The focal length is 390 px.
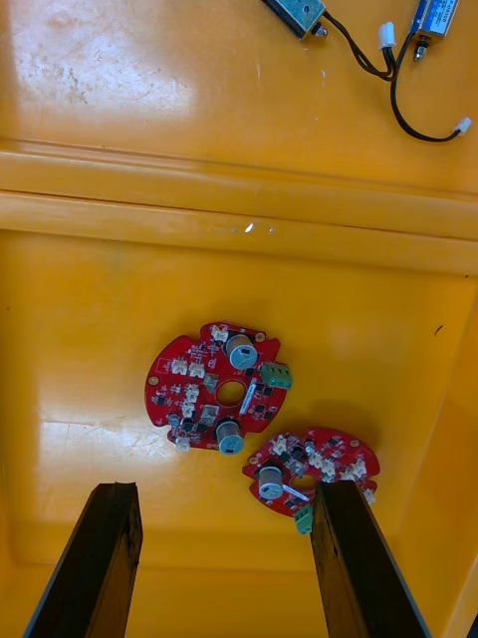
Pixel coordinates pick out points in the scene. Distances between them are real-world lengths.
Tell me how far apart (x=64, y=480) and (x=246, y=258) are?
20.4cm

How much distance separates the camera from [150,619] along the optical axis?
284 mm

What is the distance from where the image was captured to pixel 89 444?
0.874ft

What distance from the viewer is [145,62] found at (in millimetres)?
195

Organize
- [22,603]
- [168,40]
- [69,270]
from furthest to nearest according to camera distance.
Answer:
[22,603] > [69,270] > [168,40]

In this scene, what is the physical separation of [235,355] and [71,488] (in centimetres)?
16.6

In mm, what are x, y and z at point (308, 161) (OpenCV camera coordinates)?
(43, -81, 214)

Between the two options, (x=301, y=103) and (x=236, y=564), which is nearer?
(x=301, y=103)

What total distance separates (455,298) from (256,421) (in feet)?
0.488

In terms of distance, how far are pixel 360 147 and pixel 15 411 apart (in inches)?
10.47

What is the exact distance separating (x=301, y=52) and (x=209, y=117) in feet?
0.183

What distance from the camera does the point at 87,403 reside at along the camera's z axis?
0.255m

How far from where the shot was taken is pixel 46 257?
0.724 ft

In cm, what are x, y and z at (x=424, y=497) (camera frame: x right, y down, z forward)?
(13.9, 13.4, 27.6)

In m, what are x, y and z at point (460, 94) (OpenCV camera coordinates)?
(0.123, -0.114, 0.205)

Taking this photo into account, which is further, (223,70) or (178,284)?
(178,284)

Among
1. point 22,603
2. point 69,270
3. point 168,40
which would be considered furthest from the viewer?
point 22,603

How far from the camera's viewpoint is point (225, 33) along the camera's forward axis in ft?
0.630

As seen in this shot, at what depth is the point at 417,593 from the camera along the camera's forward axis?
0.276m

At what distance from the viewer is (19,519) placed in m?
0.287

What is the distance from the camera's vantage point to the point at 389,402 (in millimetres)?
265

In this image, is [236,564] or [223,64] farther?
[236,564]

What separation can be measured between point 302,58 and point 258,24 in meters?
0.027
